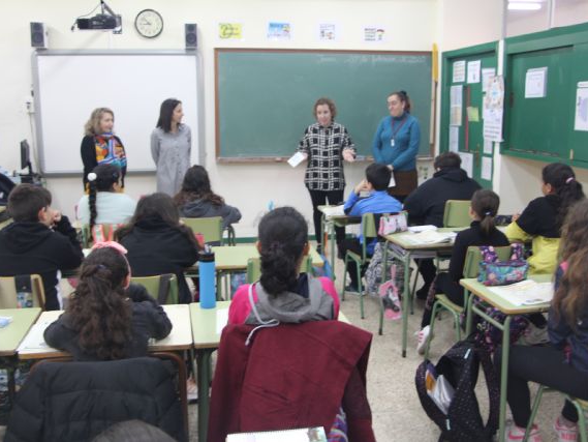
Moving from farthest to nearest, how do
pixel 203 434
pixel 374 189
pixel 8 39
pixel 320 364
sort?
pixel 8 39, pixel 374 189, pixel 203 434, pixel 320 364

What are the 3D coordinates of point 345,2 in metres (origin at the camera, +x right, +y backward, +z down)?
(0.55, -6.75, -2.31)

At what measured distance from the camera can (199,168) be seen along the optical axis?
14.7 feet

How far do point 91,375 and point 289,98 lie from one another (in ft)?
17.2

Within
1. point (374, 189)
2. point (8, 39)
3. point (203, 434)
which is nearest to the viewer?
point (203, 434)

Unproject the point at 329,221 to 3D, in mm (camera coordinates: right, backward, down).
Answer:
(284, -5152, 0)

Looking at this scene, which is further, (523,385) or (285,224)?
(523,385)

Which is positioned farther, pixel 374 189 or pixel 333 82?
pixel 333 82

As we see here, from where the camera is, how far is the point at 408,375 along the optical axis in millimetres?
3742

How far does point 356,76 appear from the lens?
22.5ft

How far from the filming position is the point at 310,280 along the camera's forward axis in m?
2.01

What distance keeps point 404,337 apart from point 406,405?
2.23ft

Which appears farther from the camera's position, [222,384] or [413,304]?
[413,304]

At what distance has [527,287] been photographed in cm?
306

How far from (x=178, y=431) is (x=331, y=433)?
0.48 metres

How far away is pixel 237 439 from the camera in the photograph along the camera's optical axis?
1.43 meters

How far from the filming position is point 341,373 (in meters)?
1.85

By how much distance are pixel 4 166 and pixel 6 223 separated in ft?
3.18

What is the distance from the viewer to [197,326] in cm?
259

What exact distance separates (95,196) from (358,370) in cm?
264

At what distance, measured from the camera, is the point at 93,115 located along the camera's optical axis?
5.38 meters

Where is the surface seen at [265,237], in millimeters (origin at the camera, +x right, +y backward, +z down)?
(-92, -2033, 53)

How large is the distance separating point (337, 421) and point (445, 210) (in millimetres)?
2949
